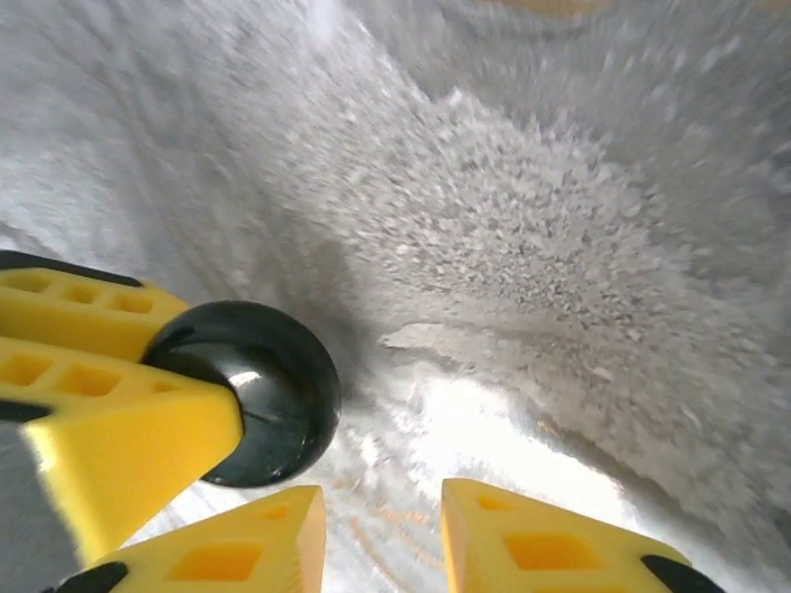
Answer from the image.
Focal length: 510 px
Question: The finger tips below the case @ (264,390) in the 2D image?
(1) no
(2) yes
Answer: 2

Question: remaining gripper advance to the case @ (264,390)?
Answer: 24 millimeters

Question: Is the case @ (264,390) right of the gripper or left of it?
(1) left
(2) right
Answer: 1

